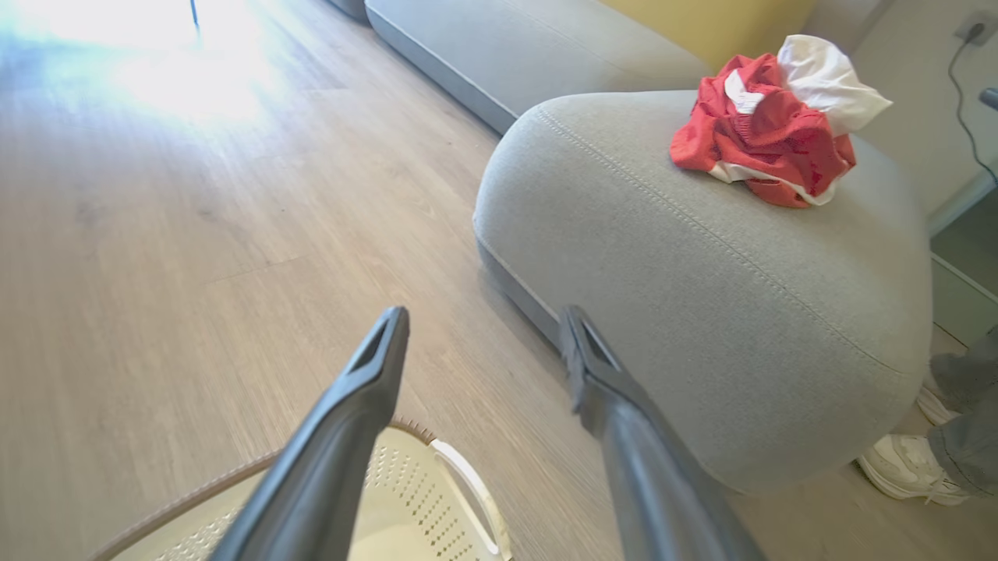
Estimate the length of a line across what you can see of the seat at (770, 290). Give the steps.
Real size ≈ 51.5 cm
Edges: (542, 103), (910, 406)
Size in the image = √((910 - 542)² + (406 - 103)²) = 477 px
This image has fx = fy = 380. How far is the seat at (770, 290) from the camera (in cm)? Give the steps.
Depth = focal length · real size / size in the image = 380 · 51.5 / 477 = 41.0 cm
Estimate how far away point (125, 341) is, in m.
0.477
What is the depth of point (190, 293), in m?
0.546
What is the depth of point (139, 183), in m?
0.654
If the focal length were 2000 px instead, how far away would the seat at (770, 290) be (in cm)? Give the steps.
Depth = focal length · real size / size in the image = 2000 · 51.5 / 477 = 215.9 cm
